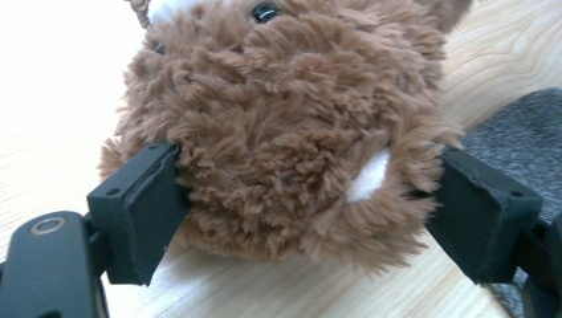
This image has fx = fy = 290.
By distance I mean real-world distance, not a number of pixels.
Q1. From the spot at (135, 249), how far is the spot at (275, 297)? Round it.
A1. 0.09 m.

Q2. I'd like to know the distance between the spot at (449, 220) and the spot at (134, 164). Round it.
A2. 0.09 m.

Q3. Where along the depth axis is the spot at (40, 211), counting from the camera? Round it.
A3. 0.15 m.

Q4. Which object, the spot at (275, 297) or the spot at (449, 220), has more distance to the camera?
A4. The spot at (275, 297).

